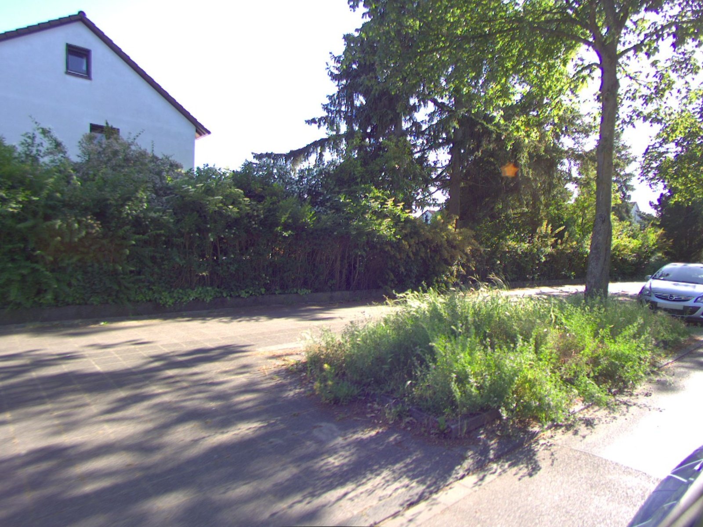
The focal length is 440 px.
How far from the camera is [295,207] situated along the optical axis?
11.0 m

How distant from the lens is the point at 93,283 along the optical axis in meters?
7.69

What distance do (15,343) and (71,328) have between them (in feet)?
3.55

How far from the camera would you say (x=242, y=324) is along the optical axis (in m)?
7.61

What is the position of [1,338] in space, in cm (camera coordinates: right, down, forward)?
(-489, 101, 589)

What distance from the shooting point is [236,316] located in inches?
327

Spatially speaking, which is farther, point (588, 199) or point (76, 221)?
point (588, 199)

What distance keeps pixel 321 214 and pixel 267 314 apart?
144 inches

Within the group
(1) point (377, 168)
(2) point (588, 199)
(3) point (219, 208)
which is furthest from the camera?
(2) point (588, 199)

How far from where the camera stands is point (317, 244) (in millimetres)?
10991

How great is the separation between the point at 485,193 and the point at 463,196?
2.80m

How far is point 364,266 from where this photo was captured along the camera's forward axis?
40.8 ft

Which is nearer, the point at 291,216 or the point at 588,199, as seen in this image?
the point at 291,216

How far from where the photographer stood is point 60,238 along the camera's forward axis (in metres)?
6.79

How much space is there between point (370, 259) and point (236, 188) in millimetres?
4599

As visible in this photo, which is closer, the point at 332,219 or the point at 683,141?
the point at 332,219

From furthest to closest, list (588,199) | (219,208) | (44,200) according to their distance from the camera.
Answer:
(588,199) > (219,208) > (44,200)

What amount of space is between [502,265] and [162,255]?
12796mm

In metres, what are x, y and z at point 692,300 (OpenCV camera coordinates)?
(8.14, 0.85, 10.82)

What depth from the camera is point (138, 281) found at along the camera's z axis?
322 inches

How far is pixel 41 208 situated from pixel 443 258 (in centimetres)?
1175

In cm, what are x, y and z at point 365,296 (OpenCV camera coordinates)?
(37, 89, 1219)

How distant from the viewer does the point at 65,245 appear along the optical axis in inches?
291
